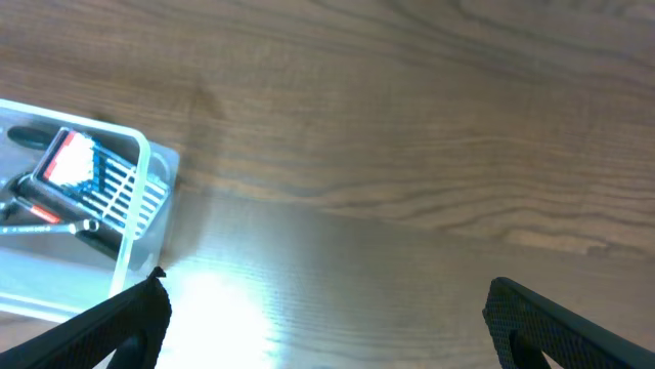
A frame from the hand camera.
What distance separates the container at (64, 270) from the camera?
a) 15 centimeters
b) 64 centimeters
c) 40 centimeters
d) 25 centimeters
c
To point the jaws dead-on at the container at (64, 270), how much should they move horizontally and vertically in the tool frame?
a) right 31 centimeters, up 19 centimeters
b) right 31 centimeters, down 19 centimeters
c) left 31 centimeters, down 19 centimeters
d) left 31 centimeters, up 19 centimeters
c
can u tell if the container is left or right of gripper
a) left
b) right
a
